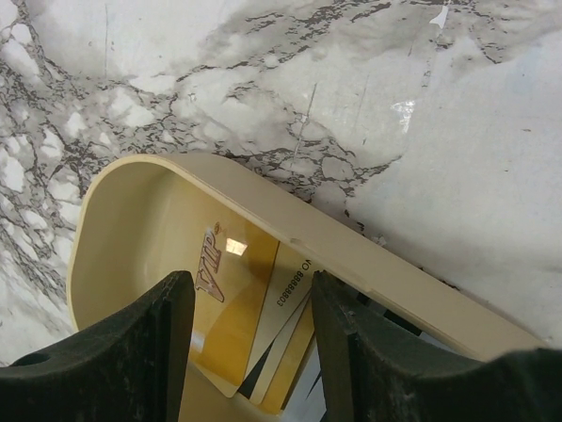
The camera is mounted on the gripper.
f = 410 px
Prompt: what sideways move puts the gripper in line with the credit cards at (240, 311)? Roughly is fine.
Response: It comes to 5 mm left.

Prompt: How far away does the credit cards at (240, 311) sit from the point where this was shot? Roughly is fine.
Response: Roughly 170 mm from the viewpoint.

